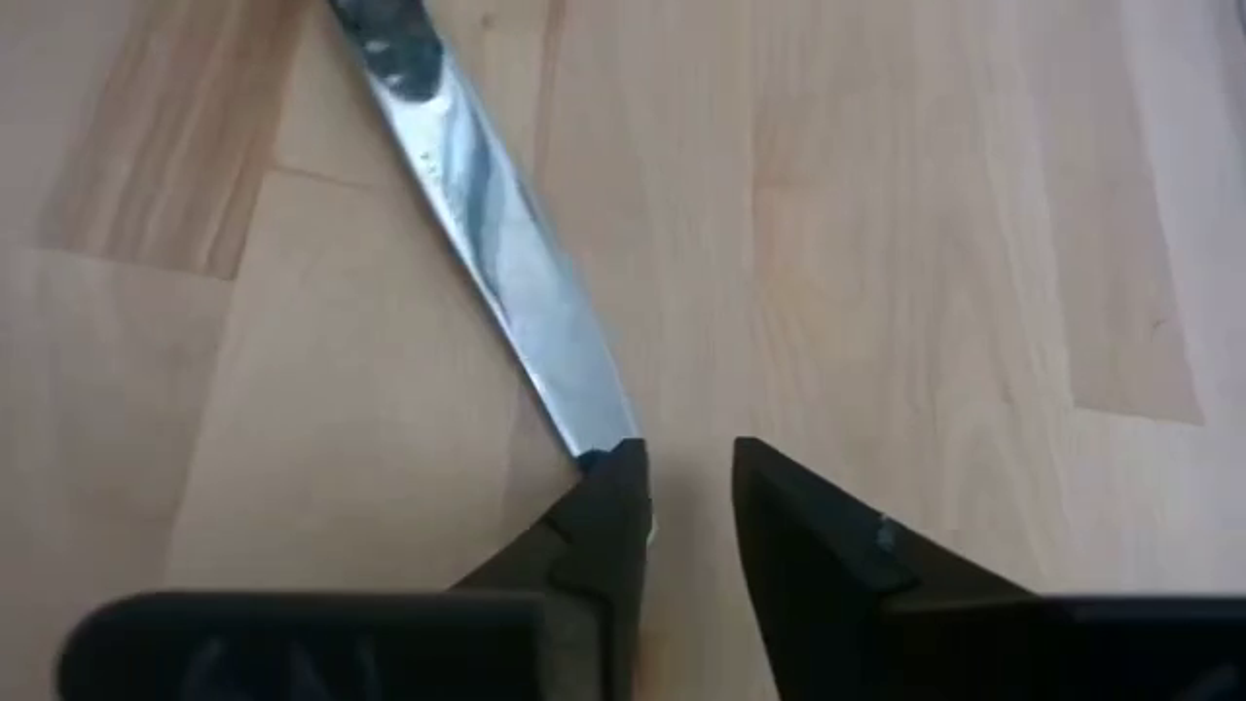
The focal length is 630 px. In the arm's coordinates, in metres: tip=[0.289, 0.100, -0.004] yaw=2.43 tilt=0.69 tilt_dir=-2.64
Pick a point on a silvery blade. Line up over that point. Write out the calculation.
Silvery blade: at (481, 201)
Going straight down, the gripper lands at: (675, 462)
Gap right in the image ≈ -0.038 m
Gap up in the image ≈ 0.047 m
Image right, in the arm's axes = (cos(yaw), sin(yaw)) = (cos(2.43), sin(2.43)) = (-0.757, 0.653)
Image up, in the arm's axes = (-sin(yaw), cos(yaw)) = (-0.653, -0.757)
Move = gap right × image right + gap up × image up = -0.038 × (-0.757, 0.653) + 0.047 × (-0.653, -0.757) = (-0.002, -0.060) m
Goal = tip + move = (0.289, 0.100) + (-0.002, -0.060) = (0.287, 0.040) m
Length of the move = √((-0.002)² + (-0.060)²) = 0.060 m
Already lined up (within 0.02 m)? 0.060 ≥ 0.02, so no
